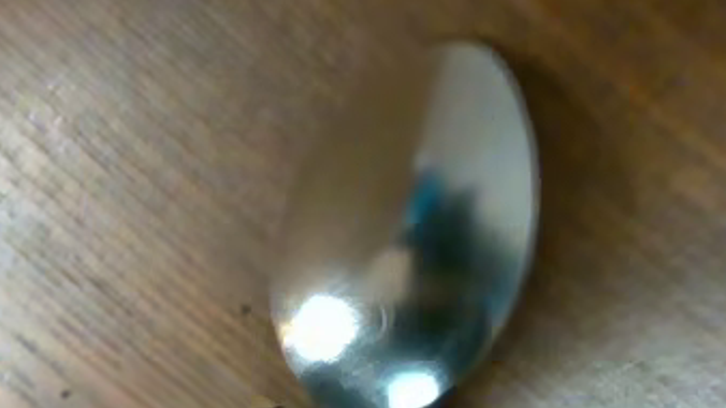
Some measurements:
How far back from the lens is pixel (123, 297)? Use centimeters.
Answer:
10.4
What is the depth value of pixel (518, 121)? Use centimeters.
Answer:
7.5
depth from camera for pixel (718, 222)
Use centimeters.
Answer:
7.5
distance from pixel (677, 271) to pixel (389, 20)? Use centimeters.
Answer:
4.3
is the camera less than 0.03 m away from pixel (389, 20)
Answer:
no
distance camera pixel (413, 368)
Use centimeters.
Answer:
8.3
